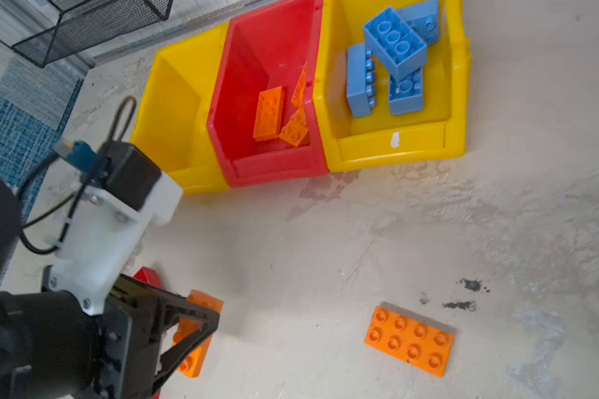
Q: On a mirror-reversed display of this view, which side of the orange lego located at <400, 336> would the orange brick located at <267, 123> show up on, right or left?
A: right
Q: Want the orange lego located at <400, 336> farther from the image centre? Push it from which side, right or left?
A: left
